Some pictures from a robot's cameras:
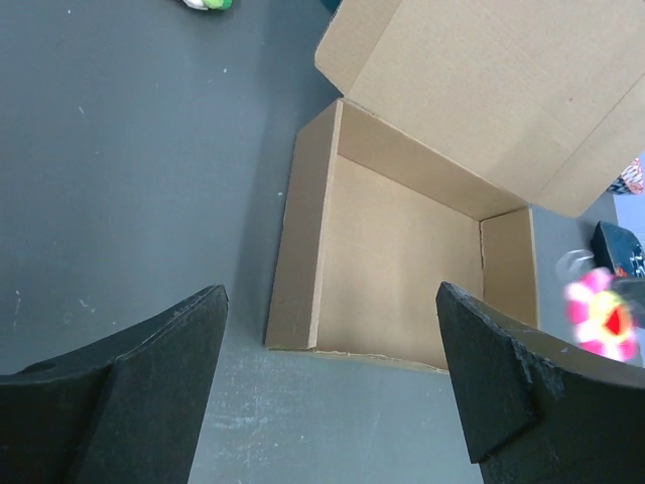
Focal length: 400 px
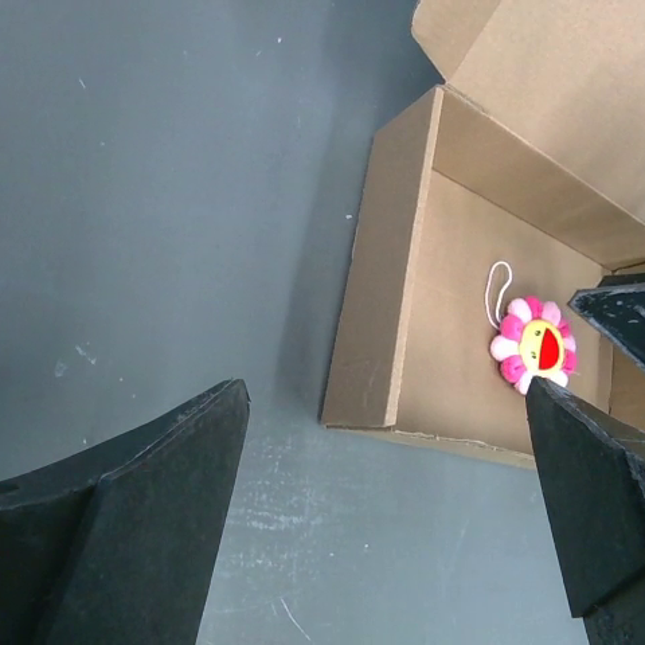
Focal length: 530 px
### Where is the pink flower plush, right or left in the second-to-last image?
right

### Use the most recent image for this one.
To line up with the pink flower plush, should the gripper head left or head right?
right

